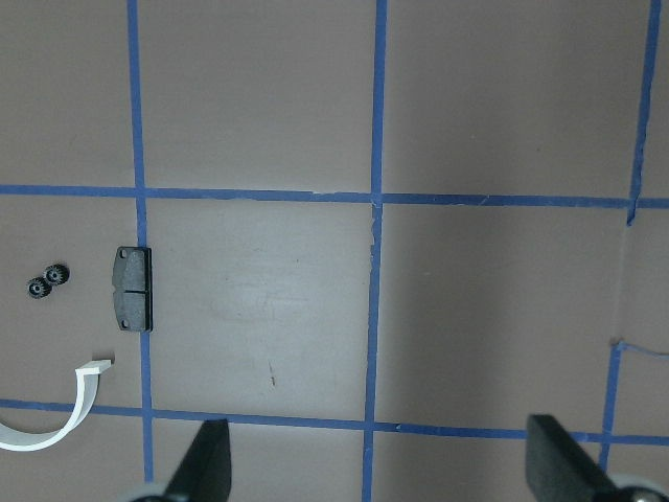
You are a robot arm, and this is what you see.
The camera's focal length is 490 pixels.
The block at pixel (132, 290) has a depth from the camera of 497mm.
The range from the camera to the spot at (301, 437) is 528mm.
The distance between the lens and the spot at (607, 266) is 476mm.
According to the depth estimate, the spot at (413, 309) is 491mm from the camera.
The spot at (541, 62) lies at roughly 438mm from the camera.
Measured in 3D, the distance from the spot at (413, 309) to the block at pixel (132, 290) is 286mm.
